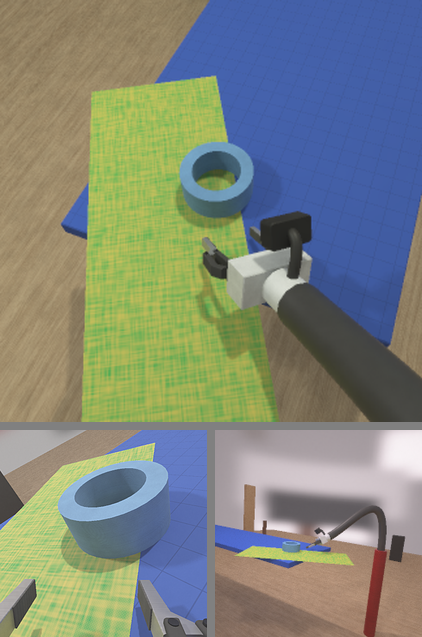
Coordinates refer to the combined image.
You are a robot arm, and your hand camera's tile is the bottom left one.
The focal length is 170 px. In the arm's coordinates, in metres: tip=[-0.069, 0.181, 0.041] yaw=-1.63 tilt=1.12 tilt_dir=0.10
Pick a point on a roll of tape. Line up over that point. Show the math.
Roll of tape: pixel (123, 518)
Where the gripper would land if it went straight down: (99, 606)
Offset right in the picture ~ 0.033 m
Offset up in the picture ~ 0.046 m
Picture right, in the arm's axes = (cos(yaw), sin(yaw)) = (cos(-1.63), sin(-1.63)) = (-0.059, -0.998)
Picture up, in the arm's axes = (-sin(yaw), cos(yaw)) = (0.998, -0.059)
Move = offset right * picture right + offset up * picture up = 0.033 * (-0.059, -0.998) + 0.046 * (0.998, -0.059) = (0.044, -0.036) m
Target = tip + move = (-0.069, 0.181) + (0.044, -0.036) = (-0.025, 0.145) m
Length of the move = sqrt(0.044**2 + (-0.036)**2) = 0.057 m
Lined up to begin with (within 0.02 m)? 0.057 >= 0.02, so no
